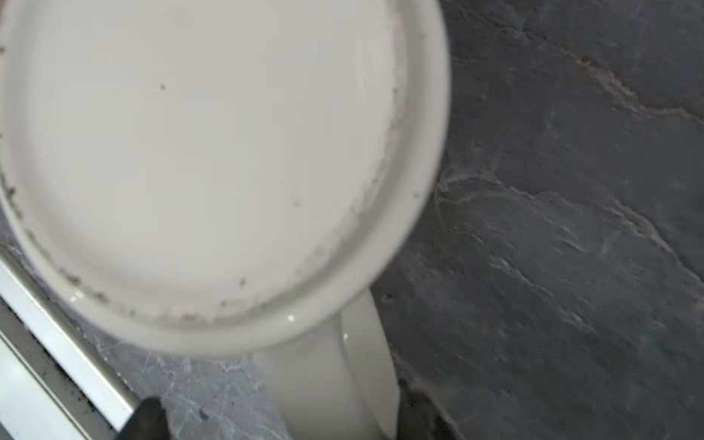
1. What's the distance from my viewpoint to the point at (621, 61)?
approx. 14.4 cm
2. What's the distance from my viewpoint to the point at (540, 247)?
approx. 15.0 cm
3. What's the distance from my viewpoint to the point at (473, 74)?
approx. 14.8 cm
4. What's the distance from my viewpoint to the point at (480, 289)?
approx. 15.2 cm
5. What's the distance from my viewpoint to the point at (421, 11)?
approx. 7.3 cm
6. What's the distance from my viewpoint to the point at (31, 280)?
approx. 16.9 cm
